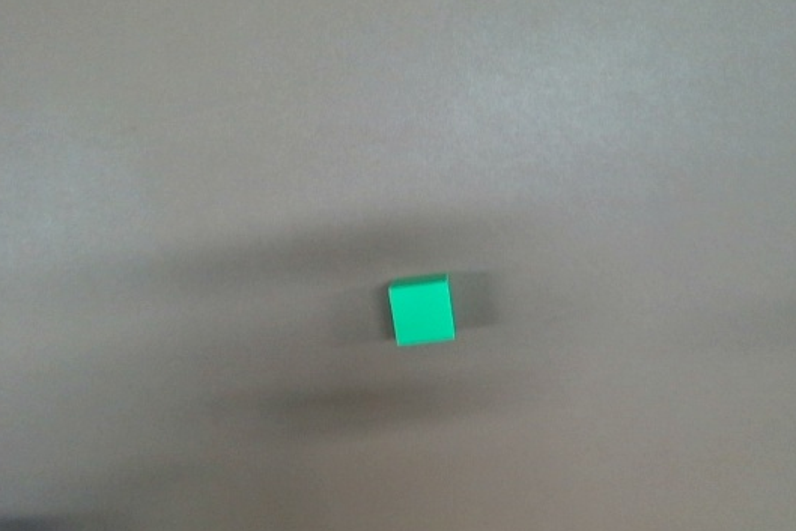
> Tell me how wide the green cube is. (in millimetres) Tell me briefly.
My estimate is 36 millimeters.
> I want to know how far the green cube is from the camera. (in millimetres) Tell me briefly.
Roughly 348 millimeters from the viewpoint.
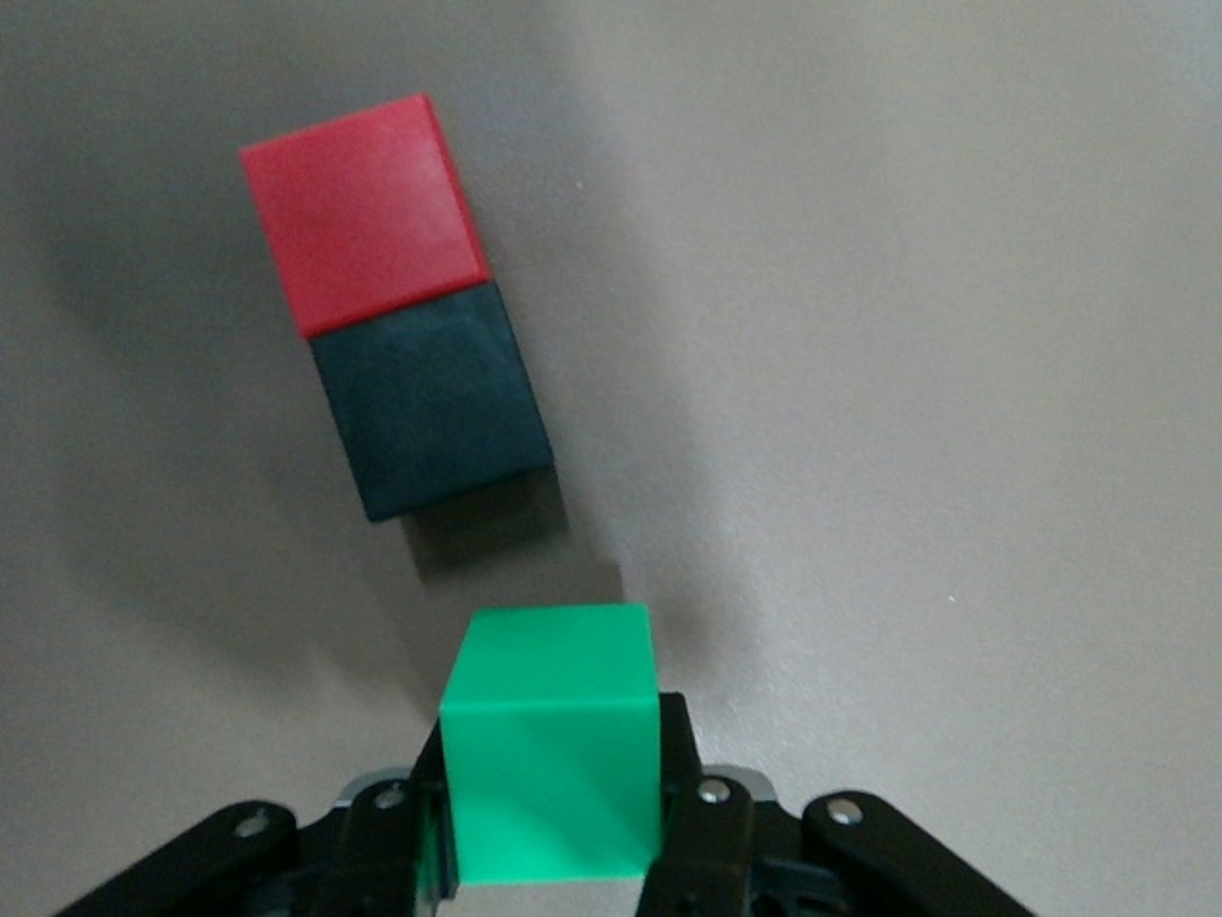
> I want to know how far the green cube is from the camera. (in millimetres) Tell me briefly.
Roughly 120 millimeters from the viewpoint.
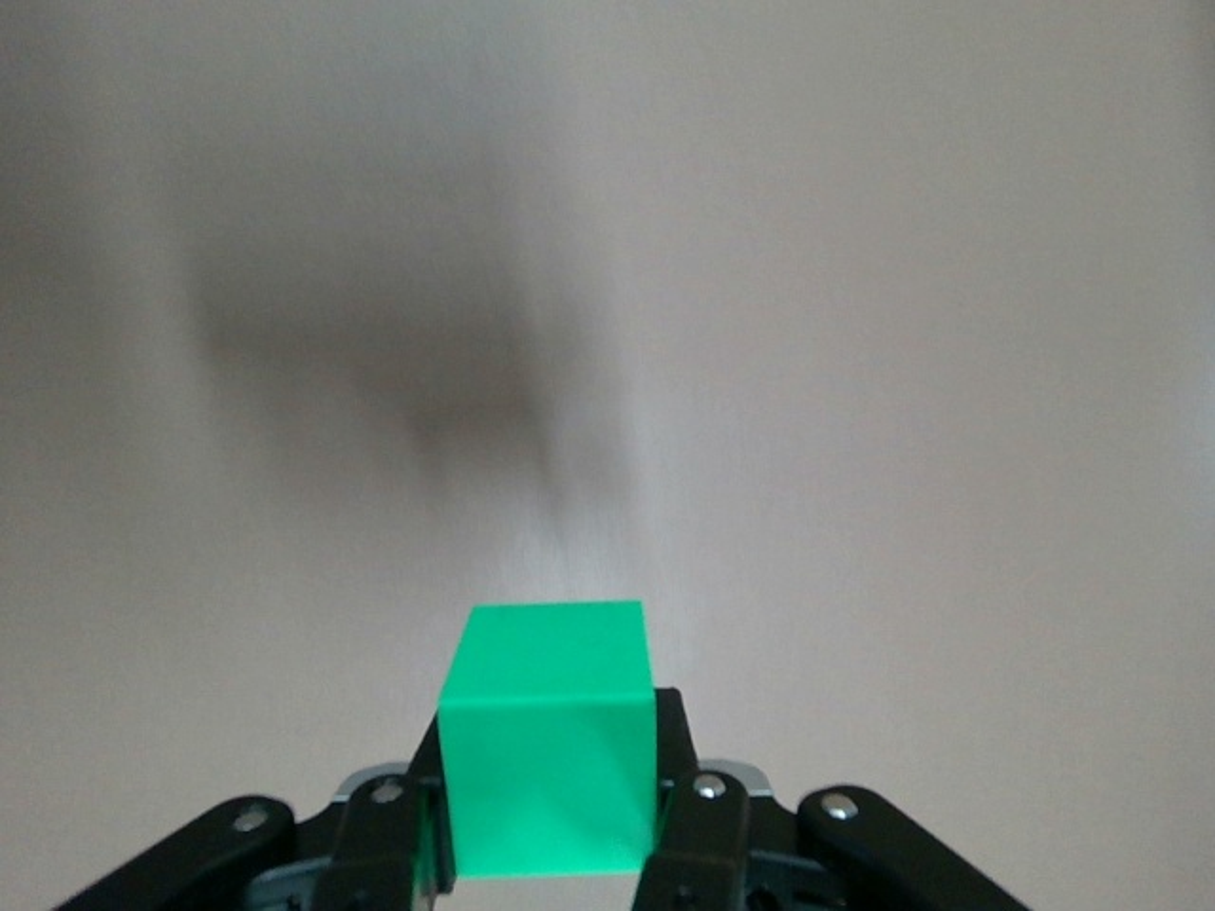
> I want to know how far the green cube is from the camera. (in millimetres) Tell me briefly.
Roughly 120 millimeters from the viewpoint.
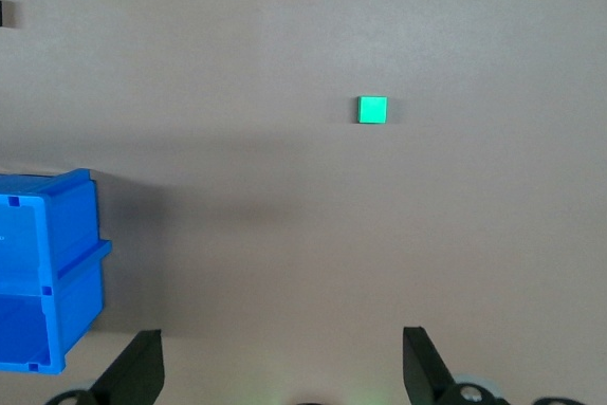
> I want to know how far the green cube is from the camera. (in millimetres) Tell me briefly.
Roughly 559 millimeters from the viewpoint.
